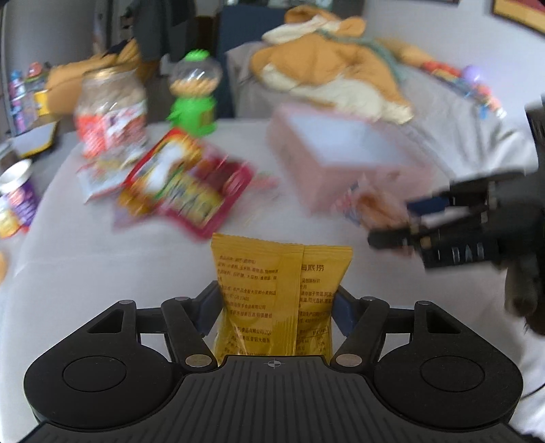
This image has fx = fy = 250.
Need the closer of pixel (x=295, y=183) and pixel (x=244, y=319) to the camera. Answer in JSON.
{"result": "pixel (x=244, y=319)"}
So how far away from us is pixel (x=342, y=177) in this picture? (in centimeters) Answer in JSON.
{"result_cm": 26.5}
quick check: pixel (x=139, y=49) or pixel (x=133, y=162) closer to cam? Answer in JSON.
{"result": "pixel (x=133, y=162)"}
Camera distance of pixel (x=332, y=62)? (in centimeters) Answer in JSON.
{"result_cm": 88.6}
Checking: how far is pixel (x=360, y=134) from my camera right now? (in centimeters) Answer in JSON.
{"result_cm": 46.0}
